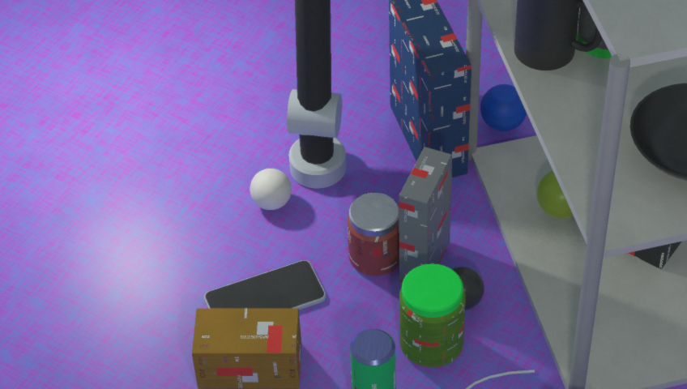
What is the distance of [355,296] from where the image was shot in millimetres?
2108

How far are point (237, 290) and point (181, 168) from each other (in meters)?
0.245

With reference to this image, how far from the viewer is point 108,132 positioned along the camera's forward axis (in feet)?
7.611

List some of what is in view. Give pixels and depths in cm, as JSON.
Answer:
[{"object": "box", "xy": [429, 81], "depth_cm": 208.5}, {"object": "jar", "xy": [432, 315], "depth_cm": 194.7}]

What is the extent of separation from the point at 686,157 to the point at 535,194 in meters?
0.385

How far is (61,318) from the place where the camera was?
2.099 m

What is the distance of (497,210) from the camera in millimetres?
2183

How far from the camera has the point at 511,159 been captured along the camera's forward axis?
2.244 m

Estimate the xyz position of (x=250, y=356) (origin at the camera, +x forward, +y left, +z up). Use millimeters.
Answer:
(1964, 113, -197)

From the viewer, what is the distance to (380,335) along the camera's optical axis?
1898 mm

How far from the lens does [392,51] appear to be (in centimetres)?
223.6

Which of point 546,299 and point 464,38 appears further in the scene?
point 464,38

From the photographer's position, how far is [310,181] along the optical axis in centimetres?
222.1

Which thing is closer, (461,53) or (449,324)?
(449,324)

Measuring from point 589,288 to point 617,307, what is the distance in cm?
29.5

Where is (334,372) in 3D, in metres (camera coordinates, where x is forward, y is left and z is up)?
(2.029, 0.011, -0.224)

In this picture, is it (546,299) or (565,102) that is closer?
(565,102)

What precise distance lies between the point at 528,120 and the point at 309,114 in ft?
1.149
